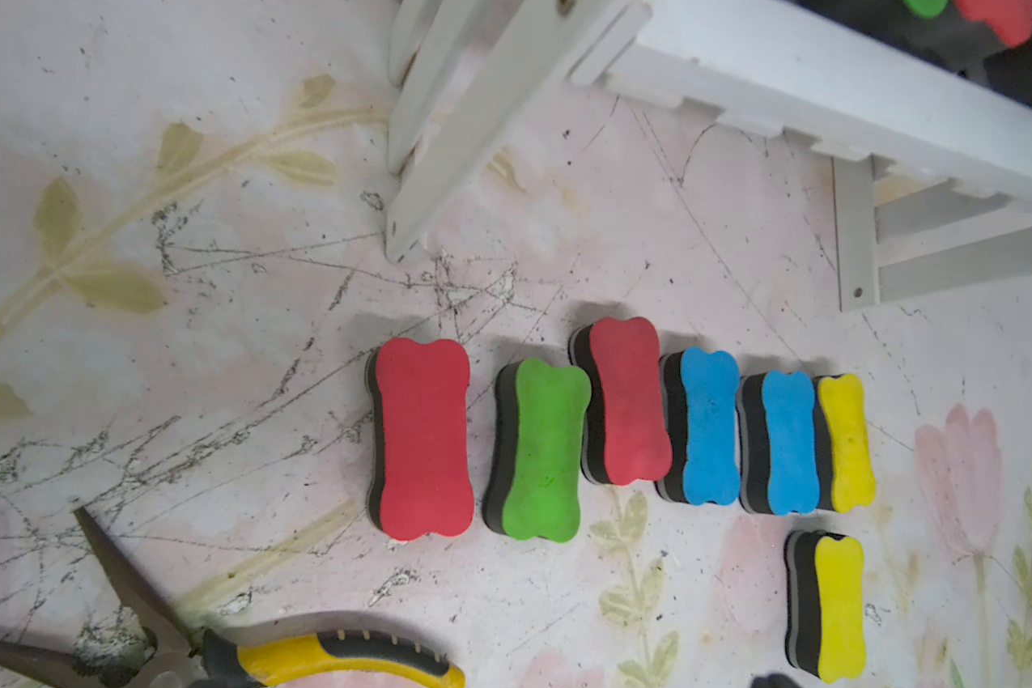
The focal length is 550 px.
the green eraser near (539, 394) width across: 0.037 m
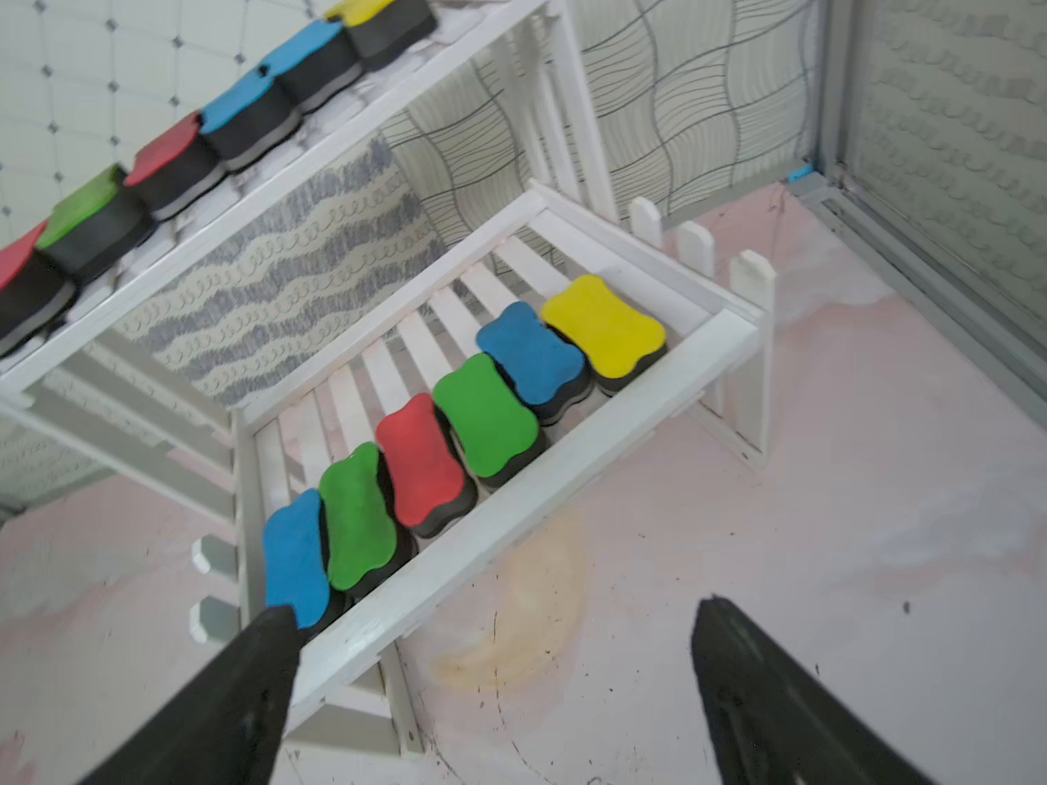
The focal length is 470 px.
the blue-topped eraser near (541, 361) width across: 0.034 m
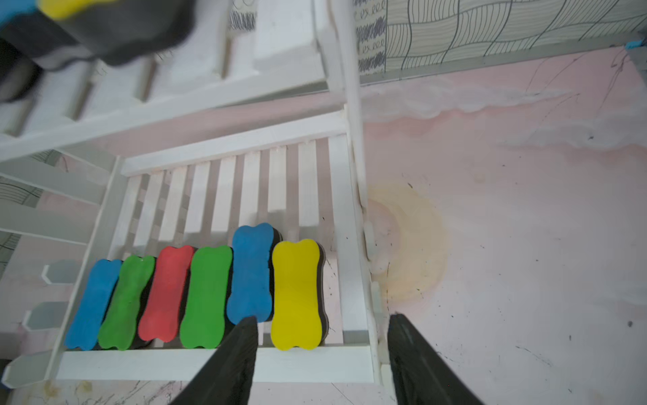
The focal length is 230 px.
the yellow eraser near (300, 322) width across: 0.037 m
